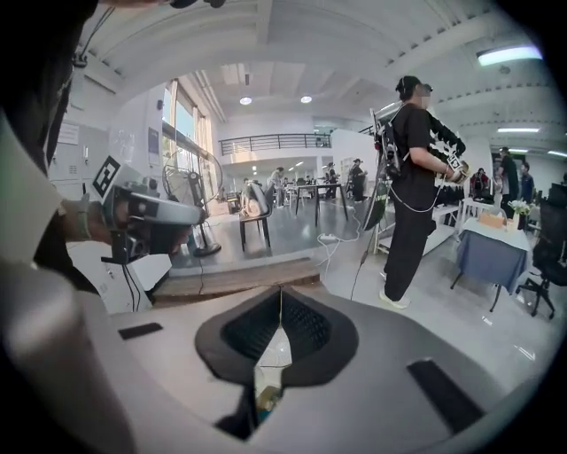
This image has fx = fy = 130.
What is the distance between the camera and the spot at pixel 244,203 in m? Answer: 1.68
What is the distance between the camera and the spot at pixel 235,111 in m? Answer: 5.23
What is the distance between the camera and the spot at pixel 174,137 in m? Answer: 2.50
